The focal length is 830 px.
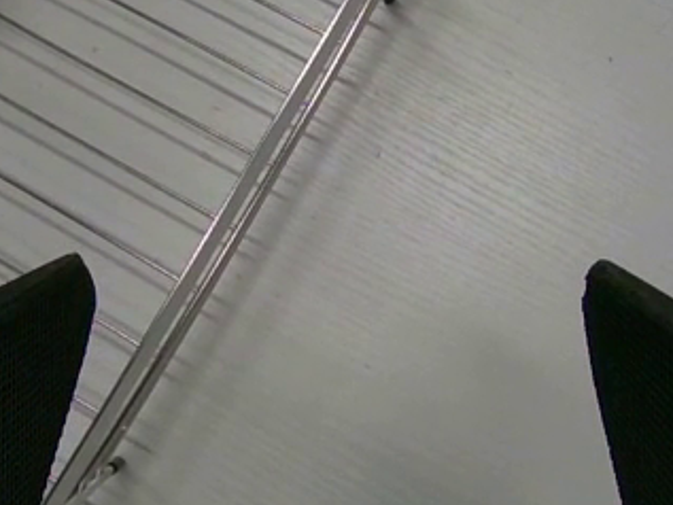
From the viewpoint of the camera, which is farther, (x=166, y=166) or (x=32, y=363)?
(x=166, y=166)

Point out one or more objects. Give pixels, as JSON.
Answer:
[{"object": "shiny chrome wire dish rack", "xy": [294, 96]}]

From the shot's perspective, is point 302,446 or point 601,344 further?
point 302,446

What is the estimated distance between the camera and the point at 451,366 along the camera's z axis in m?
0.351

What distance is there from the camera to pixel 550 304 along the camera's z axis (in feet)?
1.146

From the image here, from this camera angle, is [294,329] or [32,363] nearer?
[32,363]

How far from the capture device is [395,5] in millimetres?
376

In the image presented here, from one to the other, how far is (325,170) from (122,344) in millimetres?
116

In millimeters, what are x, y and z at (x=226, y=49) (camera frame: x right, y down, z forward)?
(-51, -94, 382)

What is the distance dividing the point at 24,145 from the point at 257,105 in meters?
0.110

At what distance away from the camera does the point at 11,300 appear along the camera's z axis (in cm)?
12.2

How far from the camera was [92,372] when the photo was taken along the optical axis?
36.9 centimetres

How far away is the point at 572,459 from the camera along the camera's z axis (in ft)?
1.116

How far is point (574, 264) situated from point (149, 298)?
0.184m

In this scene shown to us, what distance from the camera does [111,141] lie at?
382mm

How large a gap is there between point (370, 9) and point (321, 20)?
0.032m

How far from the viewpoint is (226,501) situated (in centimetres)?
35.4

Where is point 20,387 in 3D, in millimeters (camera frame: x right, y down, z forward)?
(-45, 19, 122)
